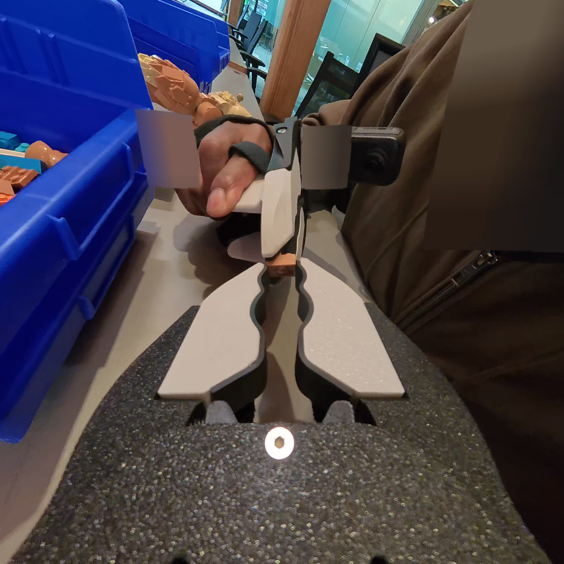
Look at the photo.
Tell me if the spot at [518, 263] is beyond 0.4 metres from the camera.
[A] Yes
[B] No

B

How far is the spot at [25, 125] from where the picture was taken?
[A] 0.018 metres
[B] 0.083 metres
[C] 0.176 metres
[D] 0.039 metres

C

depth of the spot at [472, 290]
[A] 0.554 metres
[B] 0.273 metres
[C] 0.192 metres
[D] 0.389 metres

C

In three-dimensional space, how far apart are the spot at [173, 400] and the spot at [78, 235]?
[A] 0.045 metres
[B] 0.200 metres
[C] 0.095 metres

C

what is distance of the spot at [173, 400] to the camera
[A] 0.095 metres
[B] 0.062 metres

B

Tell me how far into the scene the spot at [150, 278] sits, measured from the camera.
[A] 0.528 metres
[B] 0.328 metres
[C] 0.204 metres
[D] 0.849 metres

C

